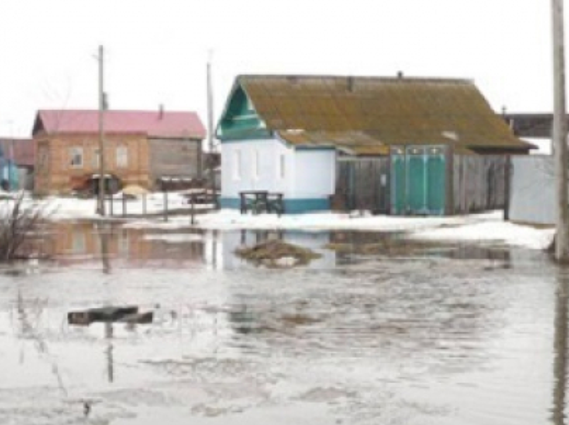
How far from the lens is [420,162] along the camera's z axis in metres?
47.2

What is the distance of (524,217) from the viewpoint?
135 feet

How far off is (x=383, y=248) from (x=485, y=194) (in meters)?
16.6

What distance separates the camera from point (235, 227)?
44.0m

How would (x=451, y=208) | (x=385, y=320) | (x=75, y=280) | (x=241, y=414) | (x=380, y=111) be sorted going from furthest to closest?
(x=380, y=111)
(x=451, y=208)
(x=75, y=280)
(x=385, y=320)
(x=241, y=414)

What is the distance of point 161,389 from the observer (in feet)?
36.4

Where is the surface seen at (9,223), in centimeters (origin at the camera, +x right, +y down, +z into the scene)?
(-623, 26, 2941)

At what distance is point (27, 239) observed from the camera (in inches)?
1392

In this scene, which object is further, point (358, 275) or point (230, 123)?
point (230, 123)

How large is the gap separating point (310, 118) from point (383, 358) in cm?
4072

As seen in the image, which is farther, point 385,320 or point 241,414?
point 385,320

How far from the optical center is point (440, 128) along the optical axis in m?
54.4

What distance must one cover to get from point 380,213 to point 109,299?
3036 cm

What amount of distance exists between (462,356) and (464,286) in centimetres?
819

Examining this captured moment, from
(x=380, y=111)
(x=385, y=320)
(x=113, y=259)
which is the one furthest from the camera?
(x=380, y=111)

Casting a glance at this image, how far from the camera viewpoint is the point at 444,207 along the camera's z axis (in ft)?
151

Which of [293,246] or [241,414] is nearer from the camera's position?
[241,414]

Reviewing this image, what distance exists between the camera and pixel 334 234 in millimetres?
38734

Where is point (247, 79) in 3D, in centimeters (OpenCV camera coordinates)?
(-156, -565, 5494)

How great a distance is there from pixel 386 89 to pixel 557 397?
47108mm

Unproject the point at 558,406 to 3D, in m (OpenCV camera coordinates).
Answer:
(2.23, 1.58, 10.16)

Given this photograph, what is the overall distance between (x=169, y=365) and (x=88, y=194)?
68570 millimetres

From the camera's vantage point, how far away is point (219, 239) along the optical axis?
119 ft
